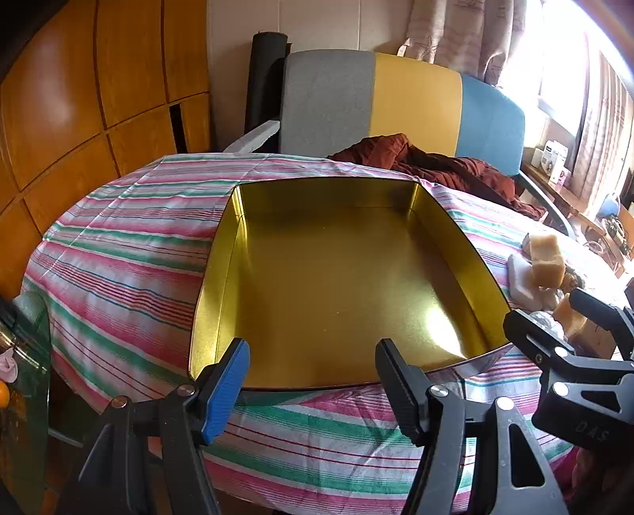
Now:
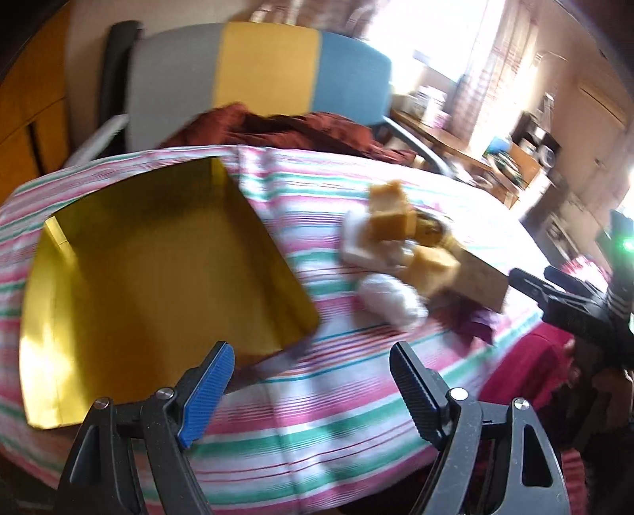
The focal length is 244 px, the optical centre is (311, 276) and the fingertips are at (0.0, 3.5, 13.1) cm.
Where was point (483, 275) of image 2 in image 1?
[603, 330]
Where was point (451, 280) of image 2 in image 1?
[583, 329]
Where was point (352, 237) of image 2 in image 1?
[519, 279]
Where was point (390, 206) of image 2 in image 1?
[548, 257]
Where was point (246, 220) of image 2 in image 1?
[451, 243]
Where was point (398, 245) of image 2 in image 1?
[551, 292]
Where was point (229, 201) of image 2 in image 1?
[421, 225]
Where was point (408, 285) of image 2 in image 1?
[559, 325]
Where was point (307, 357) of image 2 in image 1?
[487, 369]
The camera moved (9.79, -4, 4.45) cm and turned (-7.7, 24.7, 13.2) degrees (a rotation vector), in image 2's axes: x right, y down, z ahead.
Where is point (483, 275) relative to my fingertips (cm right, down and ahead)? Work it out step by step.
Same point in image 1: (603, 330)
Lens distortion: too large to triangulate
Estimated depth ≈ 25.1 cm
Right of the camera ≈ 21.6 cm
Down from the camera ≈ -0.2 cm
From the fingertips = (right, down, depth) − fingertips = (21.6, -0.2, 25.1) − (0.0, 3.5, 13.1) = (21.6, -3.7, 12.0) cm
If I closed now, would that point be between the fingertips? no
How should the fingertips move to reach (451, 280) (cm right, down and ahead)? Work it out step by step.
Same point in image 1: (583, 329)
Lens distortion: too large to triangulate
Estimated depth ≈ 25.3 cm
Right of the camera ≈ 16.4 cm
Down from the camera ≈ 0.4 cm
From the fingertips = (right, down, depth) − fingertips = (16.4, 0.4, 25.3) − (0.0, 3.5, 13.1) = (16.4, -3.1, 12.2) cm
If I closed now, would that point be between the fingertips? no
